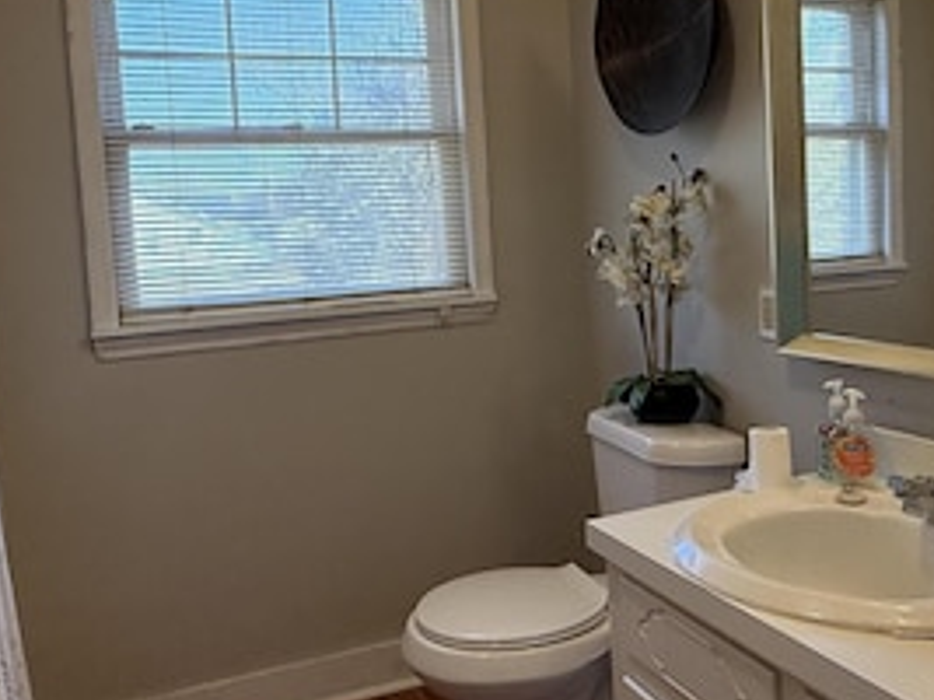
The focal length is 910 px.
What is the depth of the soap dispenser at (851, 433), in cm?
147.0
